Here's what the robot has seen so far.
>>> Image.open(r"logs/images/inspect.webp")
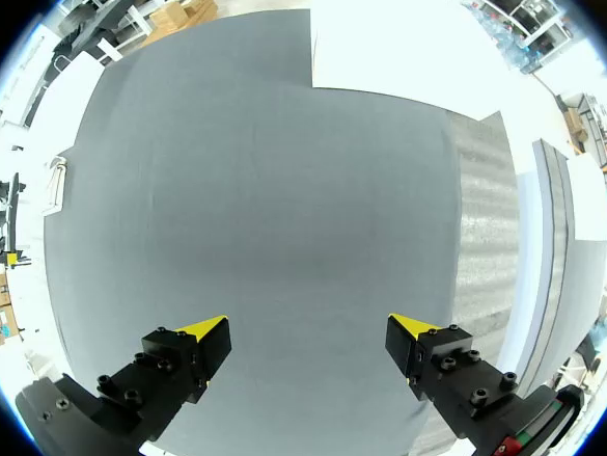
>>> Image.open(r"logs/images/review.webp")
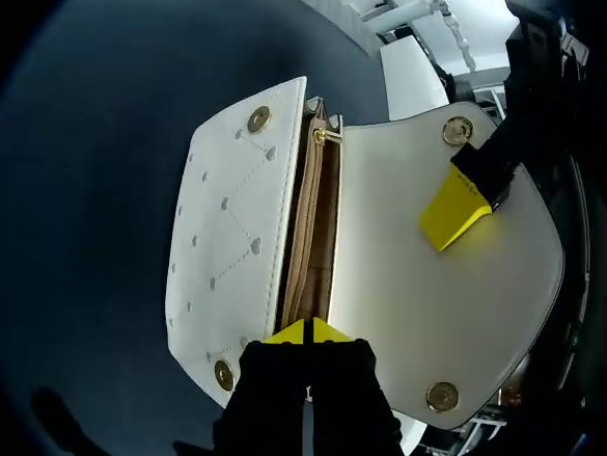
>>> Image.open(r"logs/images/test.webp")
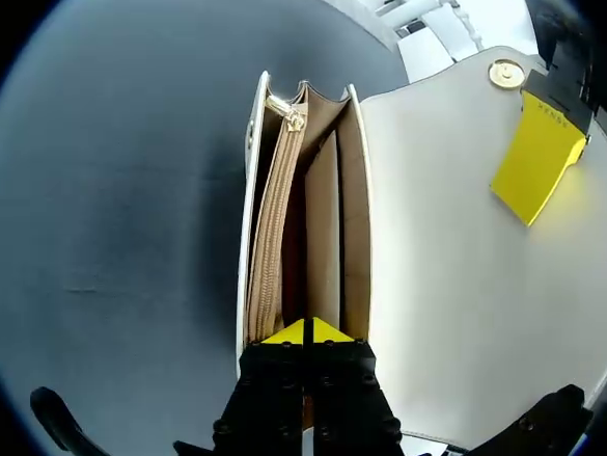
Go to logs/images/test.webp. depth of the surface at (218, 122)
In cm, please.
~18.5 cm
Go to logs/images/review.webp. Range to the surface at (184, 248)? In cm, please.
~15.9 cm
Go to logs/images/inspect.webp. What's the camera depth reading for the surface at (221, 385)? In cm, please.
~31.5 cm
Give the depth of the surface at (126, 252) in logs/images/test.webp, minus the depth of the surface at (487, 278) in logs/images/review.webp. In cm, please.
5.6 cm
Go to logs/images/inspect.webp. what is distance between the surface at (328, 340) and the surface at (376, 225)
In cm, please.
~19.6 cm
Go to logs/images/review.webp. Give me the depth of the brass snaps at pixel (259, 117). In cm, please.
~12.6 cm
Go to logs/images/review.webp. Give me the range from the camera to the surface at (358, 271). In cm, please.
~14.1 cm
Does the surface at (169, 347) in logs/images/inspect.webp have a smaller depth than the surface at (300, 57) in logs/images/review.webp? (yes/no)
yes
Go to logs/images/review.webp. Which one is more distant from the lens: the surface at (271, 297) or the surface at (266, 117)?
the surface at (266, 117)
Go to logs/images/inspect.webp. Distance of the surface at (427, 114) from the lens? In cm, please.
~32.9 cm
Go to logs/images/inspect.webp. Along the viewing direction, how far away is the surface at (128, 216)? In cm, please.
~32.9 cm
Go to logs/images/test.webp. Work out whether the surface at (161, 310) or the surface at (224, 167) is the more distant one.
the surface at (224, 167)
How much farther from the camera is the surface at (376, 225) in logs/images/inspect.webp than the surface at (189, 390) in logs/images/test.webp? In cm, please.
17.8 cm
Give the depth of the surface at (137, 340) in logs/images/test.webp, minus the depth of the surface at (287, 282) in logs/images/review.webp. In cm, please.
2.3 cm
